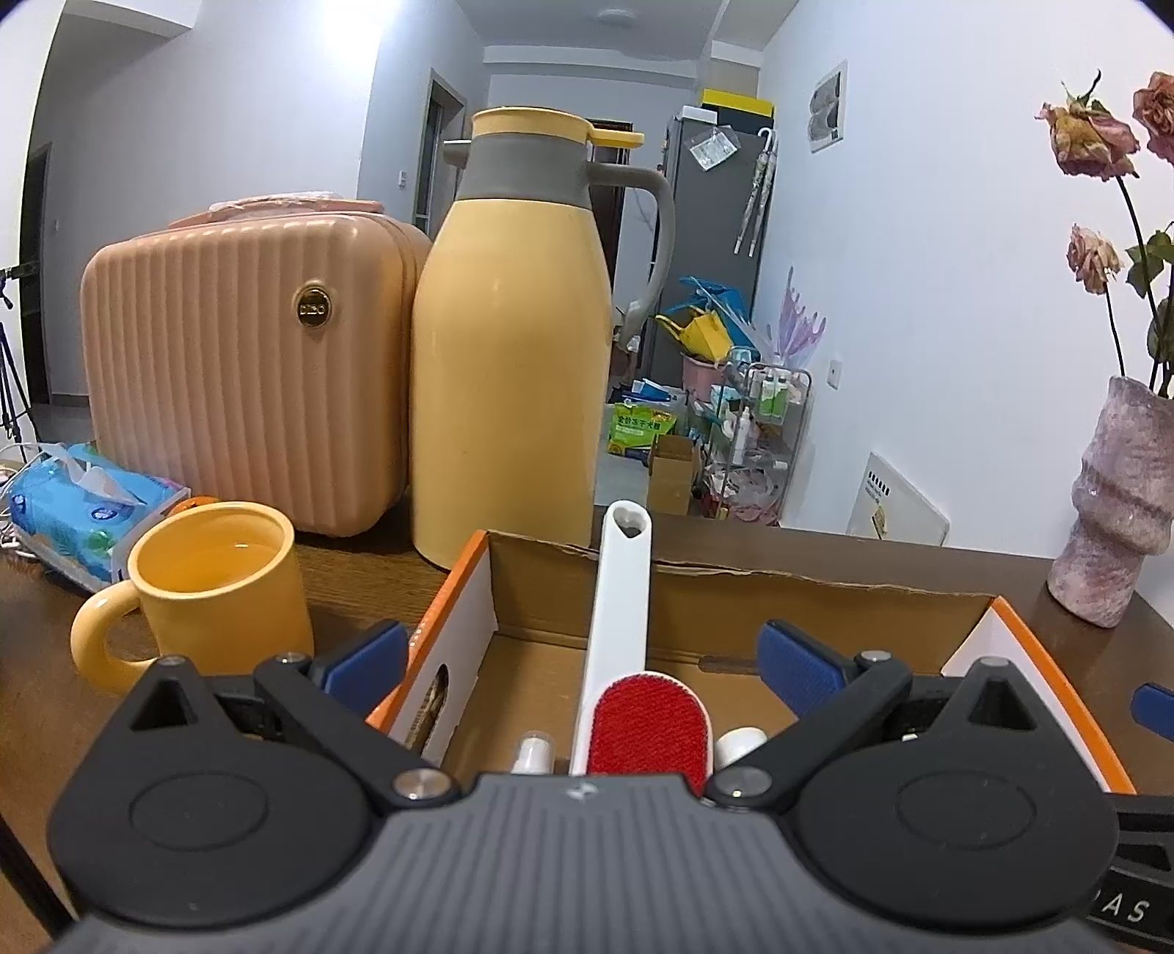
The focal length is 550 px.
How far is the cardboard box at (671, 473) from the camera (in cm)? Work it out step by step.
True span ≈ 17.3 cm
Edge pixels: (650, 471), (695, 477)
Apparent span = √((695 - 650)² + (477 - 471)²) = 45 px
Depth = focal length · true span / apparent span = 550 · 17.3 / 45 = 211.4 cm
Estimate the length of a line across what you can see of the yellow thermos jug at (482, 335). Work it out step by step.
True span ≈ 13.1 cm
Edge pixels: (413, 322), (608, 360)
Apparent span = √((608 - 413)² + (360 - 322)²) = 199 px
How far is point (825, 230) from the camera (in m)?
1.750
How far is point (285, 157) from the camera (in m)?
2.036
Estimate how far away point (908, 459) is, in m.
1.183
